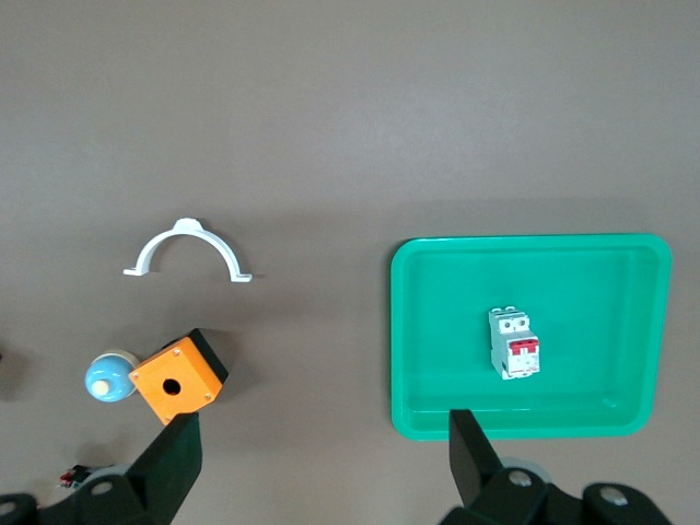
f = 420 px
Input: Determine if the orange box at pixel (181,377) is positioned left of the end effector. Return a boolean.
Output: True
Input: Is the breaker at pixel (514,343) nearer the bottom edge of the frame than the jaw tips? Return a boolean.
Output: False.
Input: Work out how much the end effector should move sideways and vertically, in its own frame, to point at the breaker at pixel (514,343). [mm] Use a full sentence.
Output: In the gripper frame, pointing the fingers straight at the breaker at pixel (514,343) calls for a shift of 195 mm to the right and 65 mm down.
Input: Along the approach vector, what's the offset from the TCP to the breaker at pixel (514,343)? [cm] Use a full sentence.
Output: Ignoring sideways offset, the breaker at pixel (514,343) is ahead of the fingertips along the gripper's axis by 30.2 cm.
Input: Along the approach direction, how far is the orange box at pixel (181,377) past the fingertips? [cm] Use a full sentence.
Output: Looking down the gripper's axis, the fingertips are behind the orange box at pixel (181,377) by 31.5 cm.
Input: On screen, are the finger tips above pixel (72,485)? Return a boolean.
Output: True.
